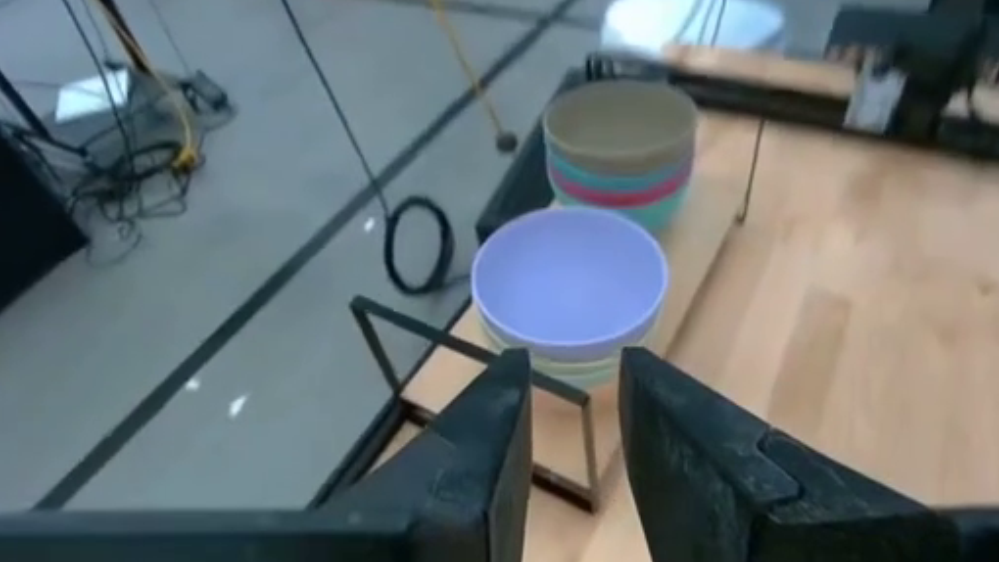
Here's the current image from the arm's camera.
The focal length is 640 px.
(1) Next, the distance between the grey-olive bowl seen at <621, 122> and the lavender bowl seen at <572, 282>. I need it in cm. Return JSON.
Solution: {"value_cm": 23.1}
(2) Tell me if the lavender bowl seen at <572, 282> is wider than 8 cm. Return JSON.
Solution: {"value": true}
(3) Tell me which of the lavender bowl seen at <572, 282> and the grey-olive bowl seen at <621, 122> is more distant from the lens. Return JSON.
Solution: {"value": "grey-olive bowl"}
